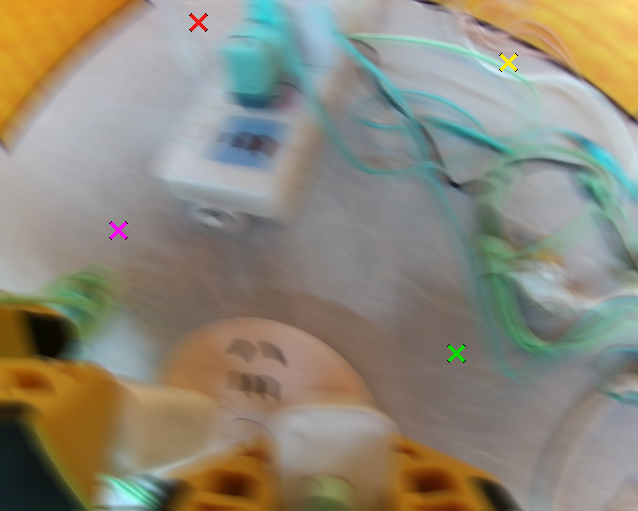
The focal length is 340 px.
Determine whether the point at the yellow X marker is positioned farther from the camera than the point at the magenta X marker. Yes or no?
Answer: Yes
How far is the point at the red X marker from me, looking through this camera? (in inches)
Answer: 10.8 inches
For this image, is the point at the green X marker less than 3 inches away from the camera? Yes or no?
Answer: No
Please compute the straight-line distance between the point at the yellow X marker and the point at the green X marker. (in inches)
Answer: 10.8 inches
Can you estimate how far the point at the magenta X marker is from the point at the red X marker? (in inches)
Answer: 10.5 inches
